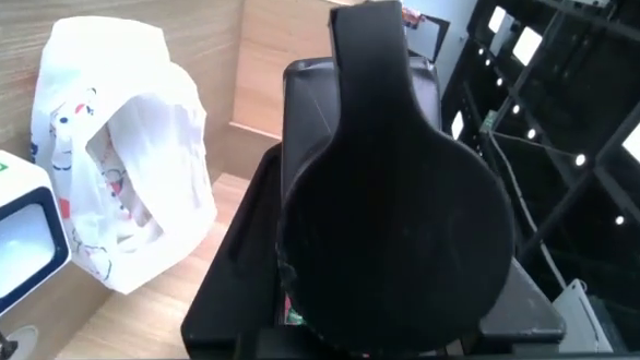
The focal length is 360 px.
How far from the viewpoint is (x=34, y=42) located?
0.310 metres

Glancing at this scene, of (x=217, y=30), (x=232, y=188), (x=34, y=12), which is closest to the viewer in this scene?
(x=34, y=12)

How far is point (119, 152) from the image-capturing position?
469 millimetres

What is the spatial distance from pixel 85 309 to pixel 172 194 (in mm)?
214

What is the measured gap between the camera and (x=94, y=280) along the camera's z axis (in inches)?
20.68

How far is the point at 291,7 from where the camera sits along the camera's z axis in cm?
70.8

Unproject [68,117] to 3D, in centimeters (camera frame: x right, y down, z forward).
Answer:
(-22.9, -5.7, 31.6)

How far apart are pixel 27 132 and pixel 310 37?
53.6 centimetres

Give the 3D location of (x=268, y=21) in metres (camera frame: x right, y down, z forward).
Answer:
(-0.108, -0.331, 0.729)

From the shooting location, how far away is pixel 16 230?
28.9 cm

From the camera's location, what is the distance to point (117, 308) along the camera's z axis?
530mm

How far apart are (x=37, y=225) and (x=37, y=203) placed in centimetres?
2.1

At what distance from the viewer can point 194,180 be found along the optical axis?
1.851 feet

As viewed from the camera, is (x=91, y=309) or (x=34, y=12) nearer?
(x=34, y=12)

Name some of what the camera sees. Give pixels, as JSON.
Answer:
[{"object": "bag", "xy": [118, 196]}]

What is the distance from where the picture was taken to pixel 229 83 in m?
0.779

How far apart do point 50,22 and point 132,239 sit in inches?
11.18

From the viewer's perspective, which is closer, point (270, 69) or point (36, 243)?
point (36, 243)
